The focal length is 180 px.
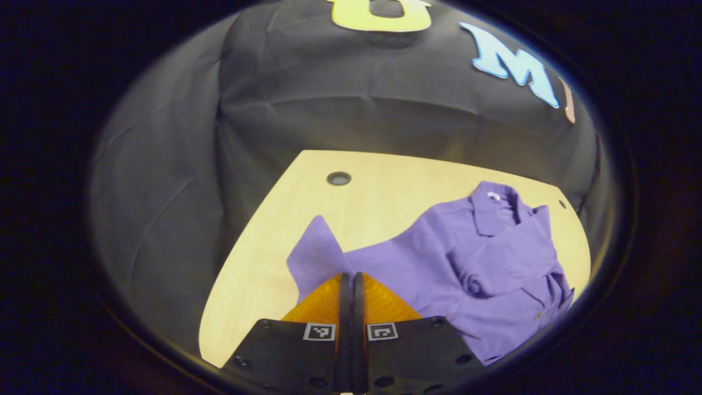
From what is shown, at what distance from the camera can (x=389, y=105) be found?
16.94 inches

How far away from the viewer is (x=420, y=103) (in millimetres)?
403

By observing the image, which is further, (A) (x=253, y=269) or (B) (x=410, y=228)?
(B) (x=410, y=228)

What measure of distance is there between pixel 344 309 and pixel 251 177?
84.0 cm

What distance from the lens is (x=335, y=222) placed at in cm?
30.5

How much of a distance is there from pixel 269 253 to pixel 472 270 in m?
0.31

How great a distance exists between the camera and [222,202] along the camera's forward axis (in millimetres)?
694

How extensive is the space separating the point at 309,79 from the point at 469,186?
1.969ft

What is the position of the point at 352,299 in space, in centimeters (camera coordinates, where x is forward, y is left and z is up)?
(10.0, -0.1, -7.3)

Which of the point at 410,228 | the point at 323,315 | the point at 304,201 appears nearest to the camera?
the point at 323,315

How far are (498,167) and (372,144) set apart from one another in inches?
18.42

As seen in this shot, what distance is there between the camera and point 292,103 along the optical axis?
0.48 meters

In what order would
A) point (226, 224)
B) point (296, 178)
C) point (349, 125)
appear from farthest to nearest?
point (226, 224) → point (349, 125) → point (296, 178)

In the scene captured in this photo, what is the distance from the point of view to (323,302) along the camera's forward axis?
94mm

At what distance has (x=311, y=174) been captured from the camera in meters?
0.43

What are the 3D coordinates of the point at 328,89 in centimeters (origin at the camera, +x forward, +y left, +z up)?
(43.3, 7.0, 39.7)

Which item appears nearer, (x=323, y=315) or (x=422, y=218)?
(x=323, y=315)

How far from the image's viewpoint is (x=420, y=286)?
0.658 ft

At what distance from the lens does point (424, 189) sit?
383 millimetres

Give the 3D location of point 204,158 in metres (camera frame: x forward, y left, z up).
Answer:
(0.534, 0.633, 0.216)

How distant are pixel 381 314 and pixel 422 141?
52.9 cm

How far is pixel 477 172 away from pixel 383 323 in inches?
23.00

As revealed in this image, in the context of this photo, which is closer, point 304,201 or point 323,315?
point 323,315
